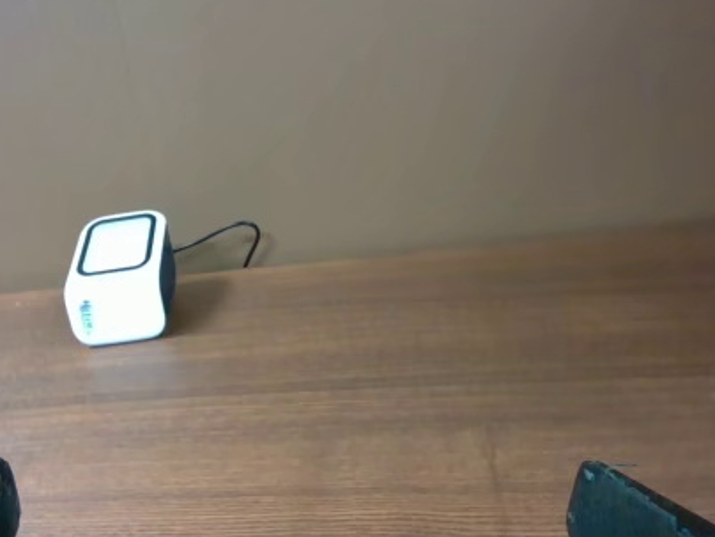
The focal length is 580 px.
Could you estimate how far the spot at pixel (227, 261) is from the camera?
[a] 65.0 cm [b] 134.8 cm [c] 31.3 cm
a
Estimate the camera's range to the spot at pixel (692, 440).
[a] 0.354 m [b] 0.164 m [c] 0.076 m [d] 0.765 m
a
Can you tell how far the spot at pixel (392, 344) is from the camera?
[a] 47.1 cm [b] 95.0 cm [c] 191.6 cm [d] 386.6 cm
a
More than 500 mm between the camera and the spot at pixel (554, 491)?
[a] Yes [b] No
b
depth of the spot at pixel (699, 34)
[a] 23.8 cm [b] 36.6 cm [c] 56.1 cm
c
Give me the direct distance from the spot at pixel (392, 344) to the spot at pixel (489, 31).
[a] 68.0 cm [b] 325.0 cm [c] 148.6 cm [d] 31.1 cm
d
